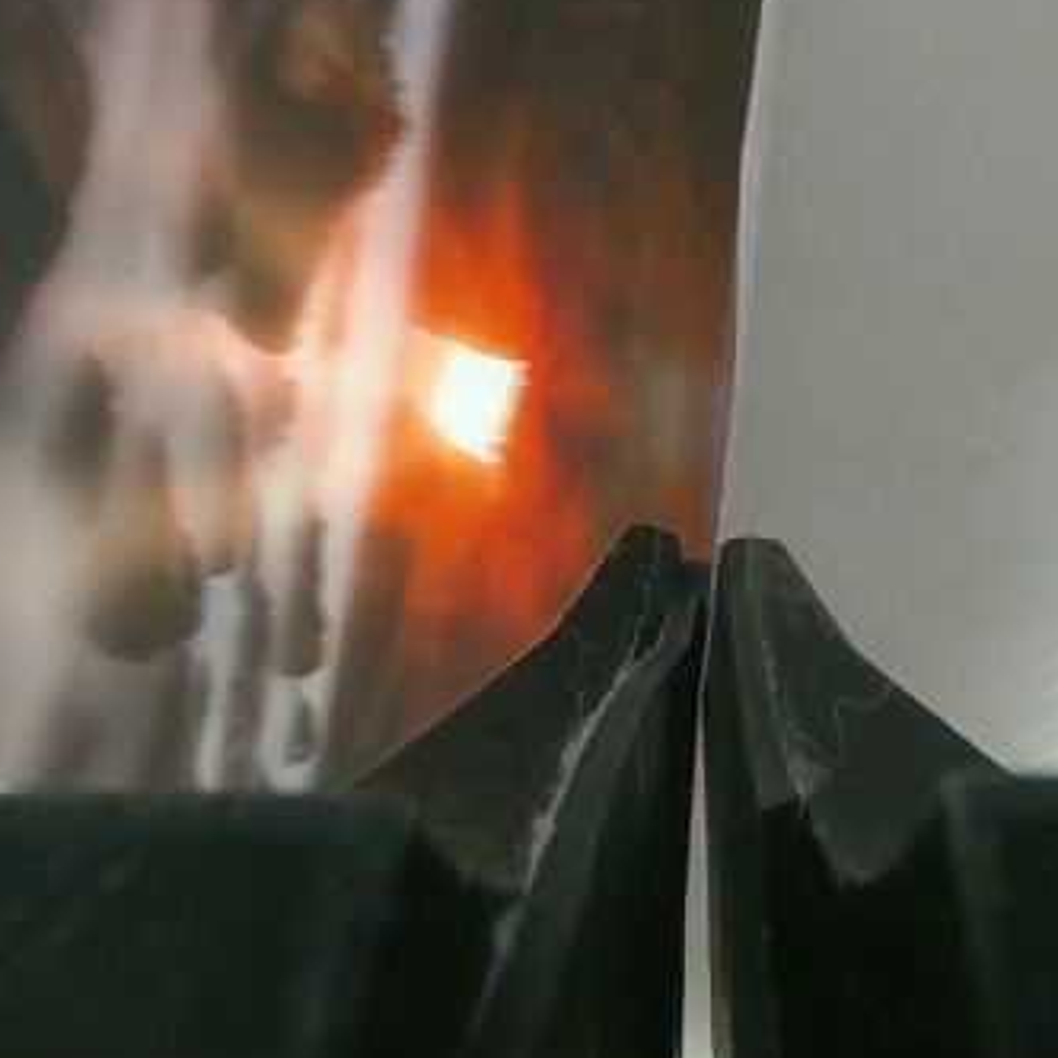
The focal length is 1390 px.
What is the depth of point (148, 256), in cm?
29.4
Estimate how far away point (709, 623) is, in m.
0.11
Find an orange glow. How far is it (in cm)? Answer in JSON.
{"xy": [479, 377], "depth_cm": 26.4}
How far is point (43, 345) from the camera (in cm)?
31.3
